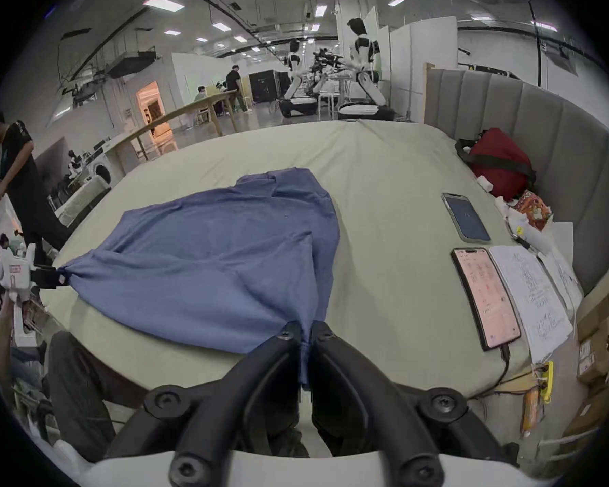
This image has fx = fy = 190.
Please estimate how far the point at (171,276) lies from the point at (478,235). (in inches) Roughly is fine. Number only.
21
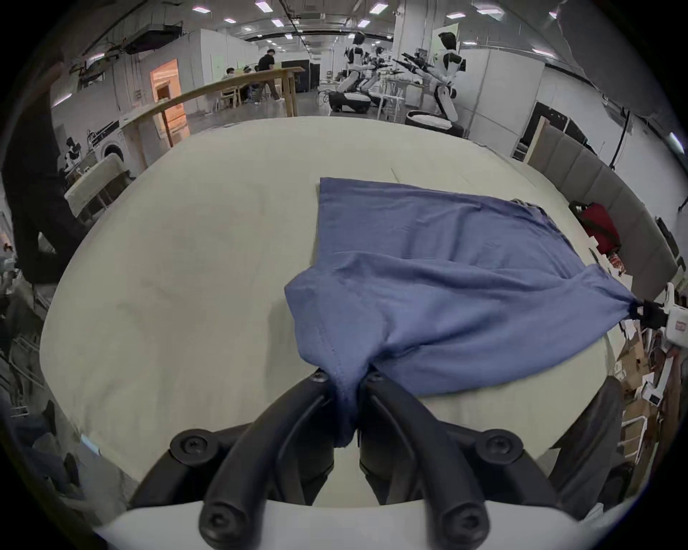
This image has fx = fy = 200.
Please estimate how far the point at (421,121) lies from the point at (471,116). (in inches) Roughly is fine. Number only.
54
